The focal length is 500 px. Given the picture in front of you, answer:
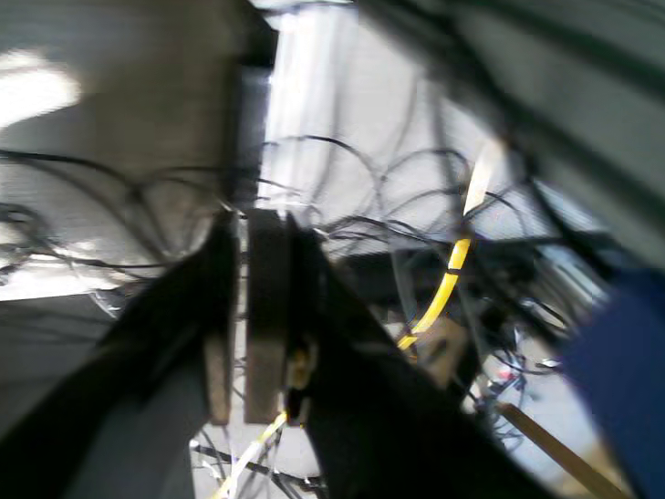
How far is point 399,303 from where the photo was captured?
1.124m

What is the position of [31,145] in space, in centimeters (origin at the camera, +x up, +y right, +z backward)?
(15.9, -45.4, -69.5)

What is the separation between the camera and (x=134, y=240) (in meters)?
0.842

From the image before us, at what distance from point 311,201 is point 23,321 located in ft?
1.842

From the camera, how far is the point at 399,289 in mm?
1108

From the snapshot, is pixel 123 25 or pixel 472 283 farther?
pixel 472 283

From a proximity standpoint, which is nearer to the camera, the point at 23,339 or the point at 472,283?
the point at 23,339

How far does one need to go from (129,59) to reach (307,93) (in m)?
0.256

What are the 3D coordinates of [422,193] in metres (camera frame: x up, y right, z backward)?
(0.103, 0.164, -0.990)

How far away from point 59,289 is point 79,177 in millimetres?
242

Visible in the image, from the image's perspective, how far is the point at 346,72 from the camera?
31.33 inches

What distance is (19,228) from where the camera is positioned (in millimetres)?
763

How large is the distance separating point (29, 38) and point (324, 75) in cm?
40.2

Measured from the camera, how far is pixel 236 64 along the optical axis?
2.380 ft

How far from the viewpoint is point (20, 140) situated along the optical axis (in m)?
0.687

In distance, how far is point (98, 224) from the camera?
0.804 metres

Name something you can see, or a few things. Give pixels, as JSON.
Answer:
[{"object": "yellow cable", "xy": [442, 294]}]
